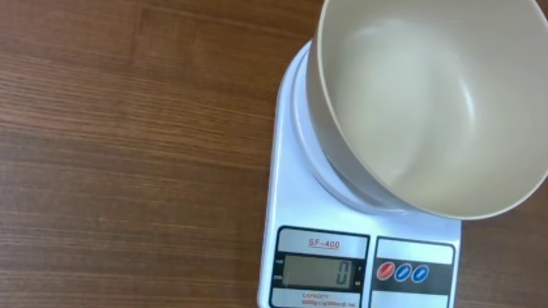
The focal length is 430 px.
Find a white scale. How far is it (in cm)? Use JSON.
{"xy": [359, 256], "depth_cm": 29.6}
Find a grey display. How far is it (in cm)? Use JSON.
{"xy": [315, 272], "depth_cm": 28.7}
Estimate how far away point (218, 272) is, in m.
0.286
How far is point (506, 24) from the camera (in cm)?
27.5
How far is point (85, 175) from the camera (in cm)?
26.7
